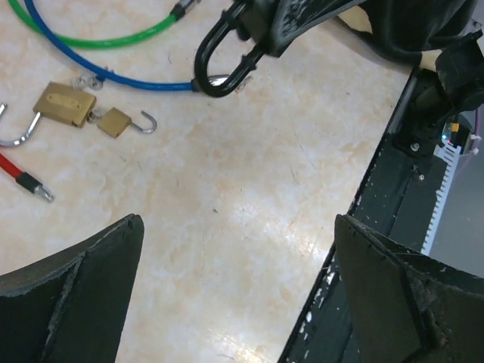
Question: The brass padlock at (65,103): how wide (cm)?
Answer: 6.9cm

